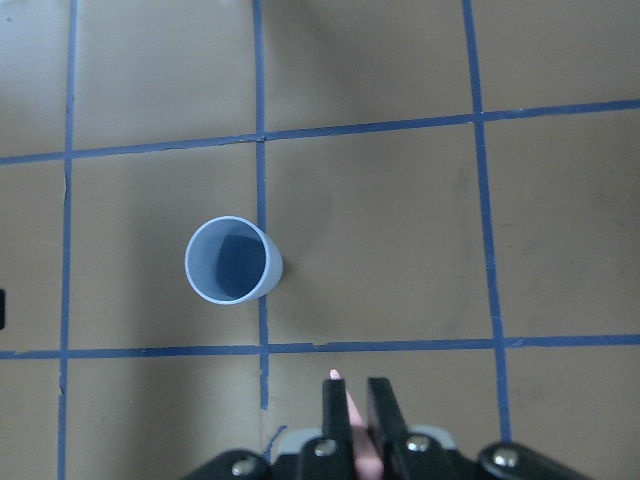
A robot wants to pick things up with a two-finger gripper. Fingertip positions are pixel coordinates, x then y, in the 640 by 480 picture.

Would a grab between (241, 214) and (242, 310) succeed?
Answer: Yes

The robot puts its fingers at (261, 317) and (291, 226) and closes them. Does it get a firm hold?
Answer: No

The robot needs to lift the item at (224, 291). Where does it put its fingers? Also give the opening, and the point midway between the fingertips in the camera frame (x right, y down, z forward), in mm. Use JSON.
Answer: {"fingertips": [[226, 309], [246, 215]], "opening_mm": 90, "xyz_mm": [-80, 21, 436]}

